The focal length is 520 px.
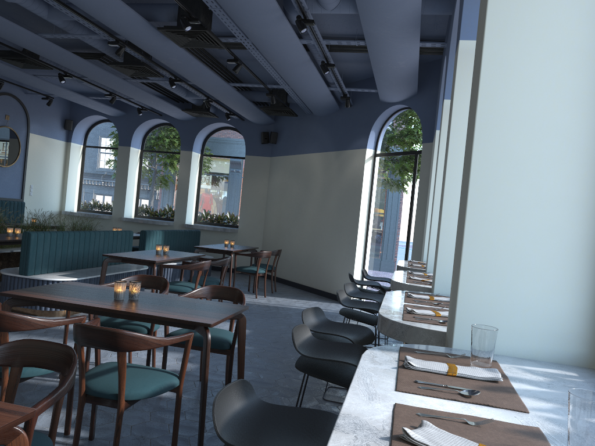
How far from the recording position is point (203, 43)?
616 cm

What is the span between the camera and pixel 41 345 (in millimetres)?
2174

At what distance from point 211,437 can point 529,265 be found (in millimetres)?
2268

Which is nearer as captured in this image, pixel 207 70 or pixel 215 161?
pixel 207 70

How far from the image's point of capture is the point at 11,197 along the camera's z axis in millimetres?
11093

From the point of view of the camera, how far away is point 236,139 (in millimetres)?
12237

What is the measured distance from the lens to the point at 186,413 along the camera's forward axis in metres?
3.54

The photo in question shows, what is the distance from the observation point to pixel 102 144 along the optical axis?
1301cm

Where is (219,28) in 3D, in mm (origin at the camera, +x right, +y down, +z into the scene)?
(-1082, -2690, 7132)

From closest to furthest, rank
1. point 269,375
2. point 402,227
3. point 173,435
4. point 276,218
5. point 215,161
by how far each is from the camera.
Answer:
1. point 173,435
2. point 269,375
3. point 402,227
4. point 276,218
5. point 215,161

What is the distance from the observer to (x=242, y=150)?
12.2 m

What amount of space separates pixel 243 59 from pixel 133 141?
16.5 feet

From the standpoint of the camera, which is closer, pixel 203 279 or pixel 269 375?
pixel 269 375

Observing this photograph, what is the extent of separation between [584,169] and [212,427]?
2669mm

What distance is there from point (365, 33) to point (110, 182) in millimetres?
9260

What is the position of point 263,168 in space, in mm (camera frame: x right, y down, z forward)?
(-763, -1233, 11573)

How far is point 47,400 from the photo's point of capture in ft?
5.75

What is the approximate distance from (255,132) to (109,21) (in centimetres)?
600

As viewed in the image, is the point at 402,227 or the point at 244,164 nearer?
the point at 402,227

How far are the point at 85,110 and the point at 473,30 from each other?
36.9 ft

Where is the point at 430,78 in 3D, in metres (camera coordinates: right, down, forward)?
(1.97, -2.13, 7.61)

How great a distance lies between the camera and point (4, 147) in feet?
35.3

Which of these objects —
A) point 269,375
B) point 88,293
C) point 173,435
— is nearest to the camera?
point 173,435
